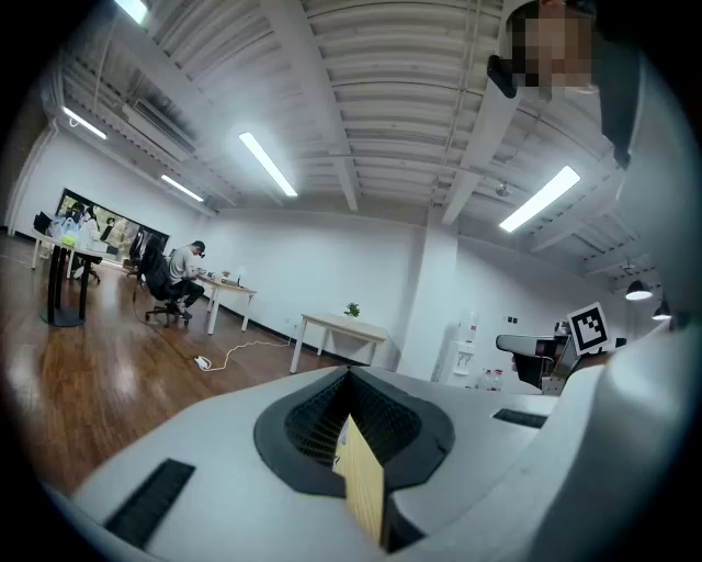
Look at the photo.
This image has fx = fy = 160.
Report the depth value at the surface at (474, 384).

6.9 feet

What's the depth to the surface at (358, 216)?

9.5 feet

How far does the camera sit from the surface at (461, 288)?

8.0 feet

